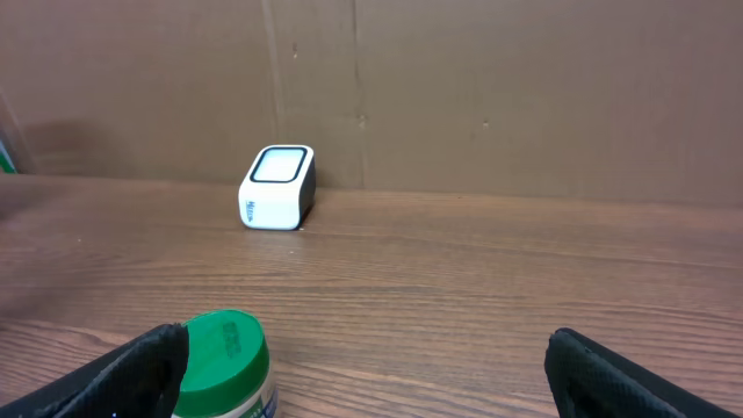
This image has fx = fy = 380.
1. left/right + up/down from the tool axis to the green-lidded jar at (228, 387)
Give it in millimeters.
left by 80mm, down by 110mm
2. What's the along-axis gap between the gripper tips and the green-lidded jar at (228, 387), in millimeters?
approximately 79mm
